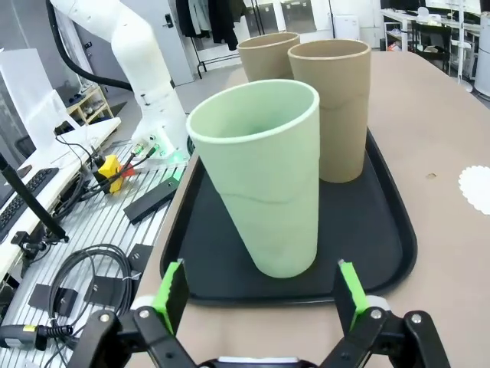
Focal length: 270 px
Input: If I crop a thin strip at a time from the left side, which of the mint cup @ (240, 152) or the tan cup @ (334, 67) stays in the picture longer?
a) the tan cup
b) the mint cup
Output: a)
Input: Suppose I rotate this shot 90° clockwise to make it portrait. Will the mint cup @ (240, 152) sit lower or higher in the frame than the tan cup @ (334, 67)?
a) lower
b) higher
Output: b)
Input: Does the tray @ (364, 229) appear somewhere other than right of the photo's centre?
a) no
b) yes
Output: a)
